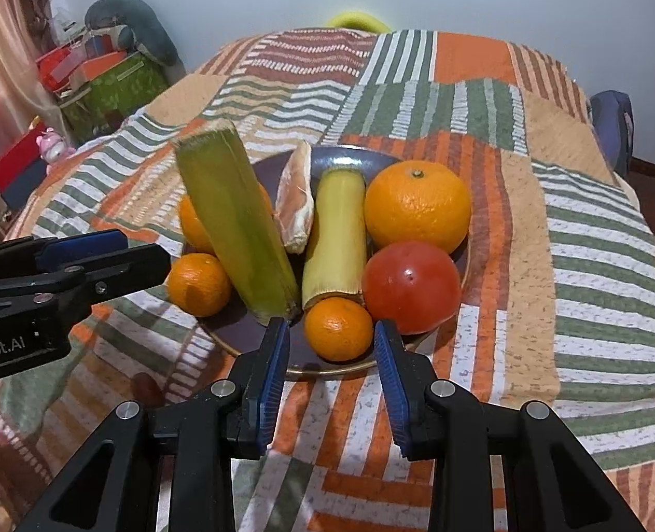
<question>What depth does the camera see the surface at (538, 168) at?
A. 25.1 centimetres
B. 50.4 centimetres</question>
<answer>A. 25.1 centimetres</answer>
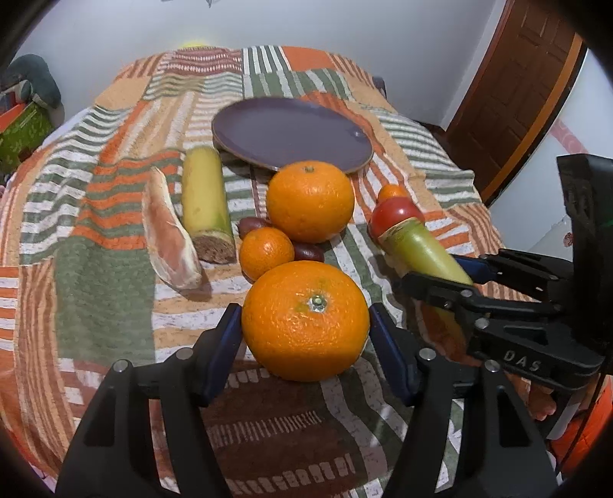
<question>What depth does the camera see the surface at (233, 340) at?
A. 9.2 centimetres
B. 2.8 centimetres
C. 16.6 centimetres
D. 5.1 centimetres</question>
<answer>A. 9.2 centimetres</answer>
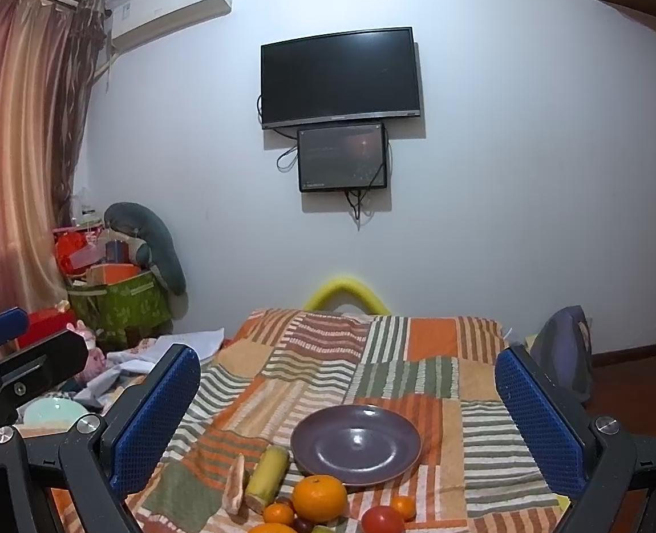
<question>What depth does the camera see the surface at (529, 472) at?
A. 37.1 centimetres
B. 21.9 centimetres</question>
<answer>A. 37.1 centimetres</answer>
